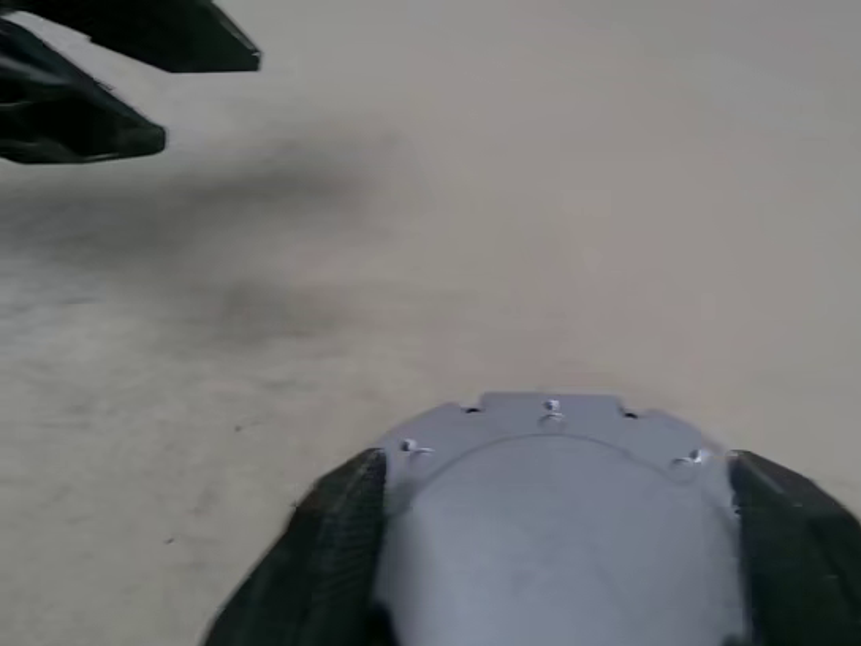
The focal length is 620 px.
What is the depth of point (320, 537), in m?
0.078
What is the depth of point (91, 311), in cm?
15.5
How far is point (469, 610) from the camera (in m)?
0.086
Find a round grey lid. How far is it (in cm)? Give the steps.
Position in the image: (559, 592)
Opposite edges: (382, 574), (736, 574)
Apparent size = 736 - 382 = 354 px
Real size ≈ 5.1 cm
Depth = focal length * real size / apparent size = 620 * 5.1 / 354 = 8.9 cm
